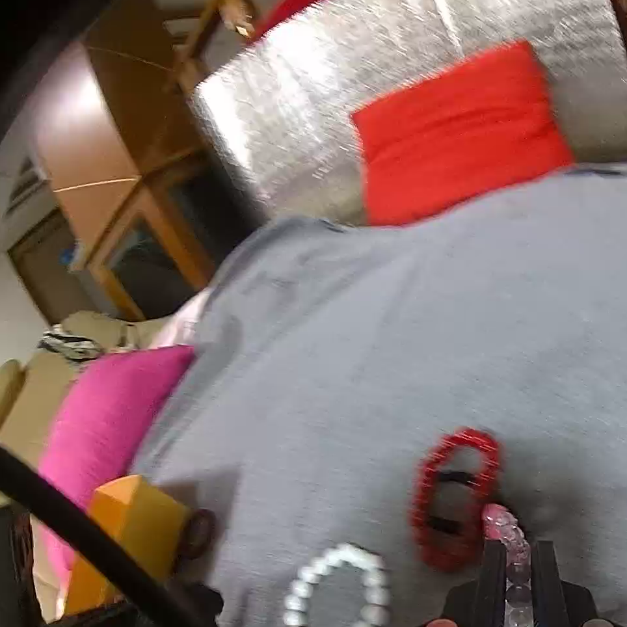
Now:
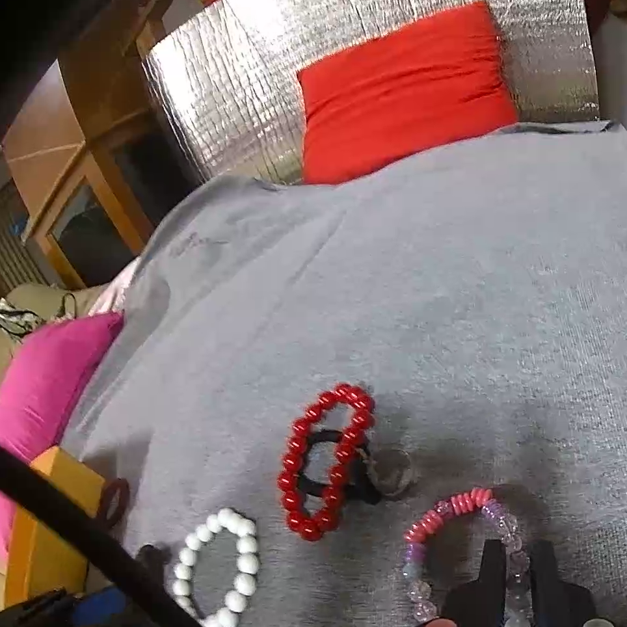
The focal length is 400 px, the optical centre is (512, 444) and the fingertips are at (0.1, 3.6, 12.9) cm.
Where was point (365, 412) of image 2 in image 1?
[494, 456]
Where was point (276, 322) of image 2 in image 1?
[377, 365]
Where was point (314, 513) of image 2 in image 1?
[451, 549]
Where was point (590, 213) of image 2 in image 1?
out of view
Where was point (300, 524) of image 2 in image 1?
[436, 559]
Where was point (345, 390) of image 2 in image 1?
[470, 435]
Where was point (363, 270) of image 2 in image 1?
[461, 318]
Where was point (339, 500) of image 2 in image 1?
[477, 537]
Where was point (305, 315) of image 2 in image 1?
[409, 360]
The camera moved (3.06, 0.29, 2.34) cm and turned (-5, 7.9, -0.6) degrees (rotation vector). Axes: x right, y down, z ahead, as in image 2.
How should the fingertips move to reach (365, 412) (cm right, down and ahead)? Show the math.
Match in image 1: (494, 456)
Lens distortion: too large to triangulate
Depth by eye ≈ 16.7 cm
Right of the camera ≈ -6.5 cm
Down from the camera ≈ -1.4 cm
Offset = (right, down, depth) − fingertips = (-6.5, -1.4, 16.7) − (0.1, 3.6, 12.9) = (-6.6, -5.0, 3.8) cm
Would closing now pinch that exact spot? no
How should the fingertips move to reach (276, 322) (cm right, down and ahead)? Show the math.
Match in image 1: (377, 365)
Lens distortion: too large to triangulate
Depth by eye ≈ 25.2 cm
Right of the camera ≈ -17.7 cm
Down from the camera ≈ -9.2 cm
Offset = (right, down, depth) − fingertips = (-17.7, -9.2, 25.2) − (0.1, 3.6, 12.9) = (-17.8, -12.8, 12.3) cm
Would closing now pinch that exact spot? no
